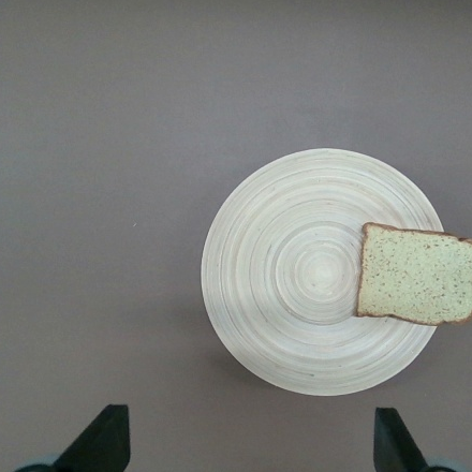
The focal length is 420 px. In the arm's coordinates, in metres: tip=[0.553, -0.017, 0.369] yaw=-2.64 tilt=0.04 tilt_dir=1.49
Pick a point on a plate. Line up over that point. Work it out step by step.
Plate: at (280, 269)
Spot straight below the gripper: (278, 272)
Error right in the picture ~ 0.003 m
Error up in the picture ~ 0.003 m
Picture right, in the arm's axes = (cos(yaw), sin(yaw)) = (cos(-2.64), sin(-2.64)) = (-0.877, -0.481)
Picture up, in the arm's axes = (-sin(yaw), cos(yaw)) = (0.481, -0.877)
Move = error right * picture right + error up * picture up = 0.003 * (-0.877, -0.481) + 0.003 * (0.481, -0.877) = (-0.001, -0.004) m
Target = tip + move = (0.553, -0.017) + (-0.001, -0.004) = (0.552, -0.021) m
Distance to move = sqrt((-0.001)**2 + (-0.004)**2) = 0.004 m
Lined up already (within 0.02 m)? 0.004 < 0.02, so yes
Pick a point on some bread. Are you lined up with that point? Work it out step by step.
Bread: at (423, 277)
Spot straight below the gripper: (278, 272)
Error right in the picture ~ 0.168 m
Error up in the picture ~ -0.001 m
Picture right, in the arm's axes = (cos(yaw), sin(yaw)) = (cos(-2.64), sin(-2.64)) = (-0.877, -0.481)
Picture up, in the arm's axes = (-sin(yaw), cos(yaw)) = (0.481, -0.877)
Move = error right * picture right + error up * picture up = 0.168 * (-0.877, -0.481) + (-0.001) * (0.481, -0.877) = (-0.148, -0.080) m
Target = tip + move = (0.553, -0.017) + (-0.148, -0.080) = (0.405, -0.097) m
Distance to move = sqrt((-0.148)**2 + (-0.080)**2) = 0.168 m
Lined up (within 0.02 m)? 0.168 >= 0.02, so no
